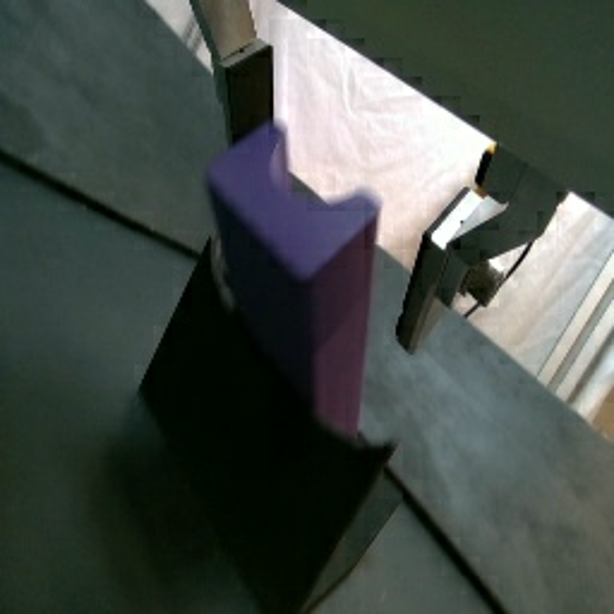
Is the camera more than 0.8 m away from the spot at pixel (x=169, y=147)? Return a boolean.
False

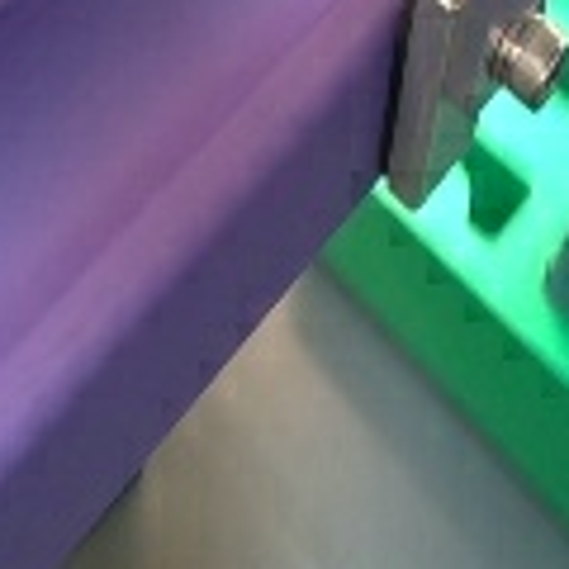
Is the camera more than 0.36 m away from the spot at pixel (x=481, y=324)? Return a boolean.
False

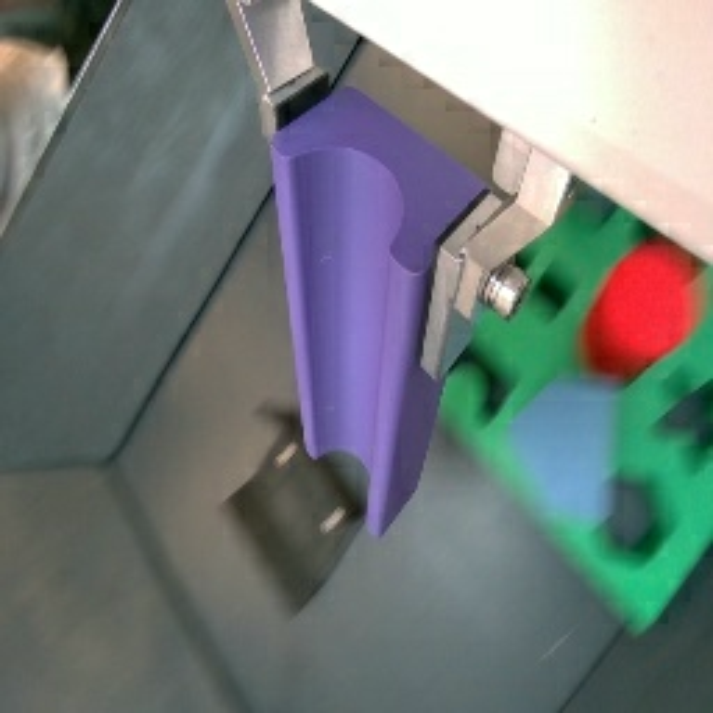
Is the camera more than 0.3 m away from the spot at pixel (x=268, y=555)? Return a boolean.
True

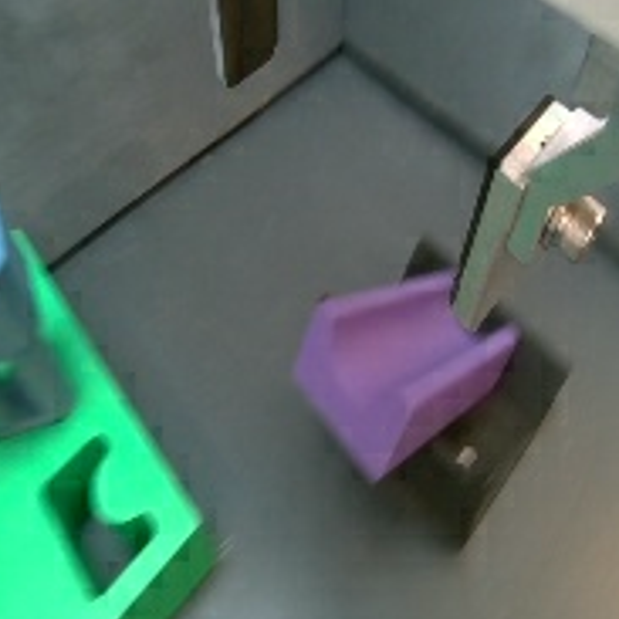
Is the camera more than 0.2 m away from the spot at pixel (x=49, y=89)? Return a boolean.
True

